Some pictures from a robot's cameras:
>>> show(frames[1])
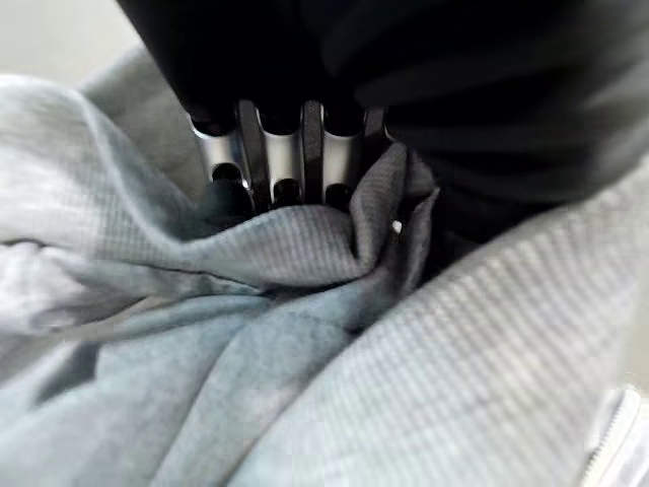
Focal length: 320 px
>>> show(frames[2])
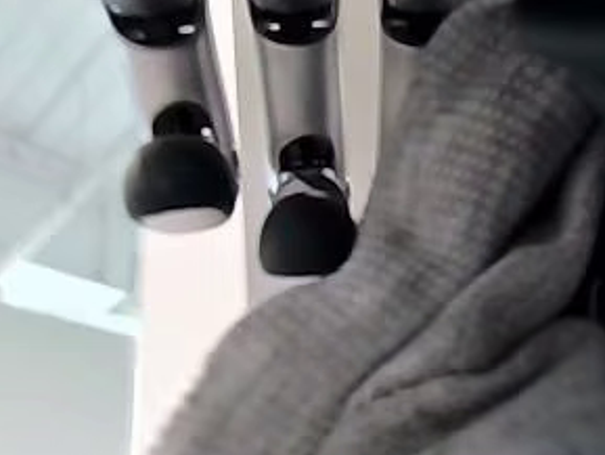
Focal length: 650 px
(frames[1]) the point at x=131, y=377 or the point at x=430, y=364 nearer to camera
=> The point at x=430, y=364 is in front.
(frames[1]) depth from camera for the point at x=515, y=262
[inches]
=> Roughly 2.6 inches from the viewpoint.
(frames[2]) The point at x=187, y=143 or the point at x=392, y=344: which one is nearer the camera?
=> Pretty sure it's the point at x=392, y=344.
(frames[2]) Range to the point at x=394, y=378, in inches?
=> Somewhere near 3.1 inches.
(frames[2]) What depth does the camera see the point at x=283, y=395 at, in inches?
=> That's 3.2 inches.
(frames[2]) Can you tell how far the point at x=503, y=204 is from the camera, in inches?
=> Its depth is about 3.1 inches.
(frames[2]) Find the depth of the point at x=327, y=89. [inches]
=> I'd estimate 5.1 inches.
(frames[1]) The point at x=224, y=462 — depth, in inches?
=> The depth is 3.3 inches.
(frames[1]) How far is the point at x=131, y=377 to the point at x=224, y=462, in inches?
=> roughly 1.7 inches
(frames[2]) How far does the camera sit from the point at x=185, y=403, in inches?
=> Estimated at 3.5 inches.
